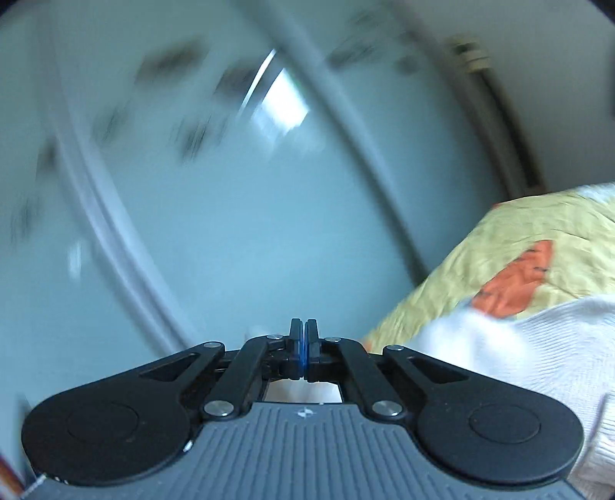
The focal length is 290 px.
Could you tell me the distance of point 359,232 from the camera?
2.694 feet

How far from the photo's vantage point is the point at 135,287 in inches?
22.29

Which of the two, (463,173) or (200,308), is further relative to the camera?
(463,173)

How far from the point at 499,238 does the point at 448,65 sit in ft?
3.585

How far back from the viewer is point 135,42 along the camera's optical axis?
1.849 ft

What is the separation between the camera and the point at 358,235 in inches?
32.20

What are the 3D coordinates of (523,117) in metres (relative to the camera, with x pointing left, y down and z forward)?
(-0.944, -0.599, 0.839)

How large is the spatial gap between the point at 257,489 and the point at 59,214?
749 mm

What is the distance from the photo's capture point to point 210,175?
2.166 ft

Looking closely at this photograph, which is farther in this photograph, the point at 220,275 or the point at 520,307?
the point at 220,275

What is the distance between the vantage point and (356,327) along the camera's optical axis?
801 millimetres

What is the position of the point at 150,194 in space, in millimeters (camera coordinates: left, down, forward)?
(363, -150, 601)

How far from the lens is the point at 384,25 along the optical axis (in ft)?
3.035

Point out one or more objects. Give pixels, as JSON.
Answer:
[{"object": "white knit garment", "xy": [538, 354]}]

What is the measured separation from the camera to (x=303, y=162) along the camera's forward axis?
0.761 metres

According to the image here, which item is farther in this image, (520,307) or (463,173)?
(463,173)

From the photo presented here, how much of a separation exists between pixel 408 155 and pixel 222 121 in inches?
24.01

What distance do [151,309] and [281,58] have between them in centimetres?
81.8
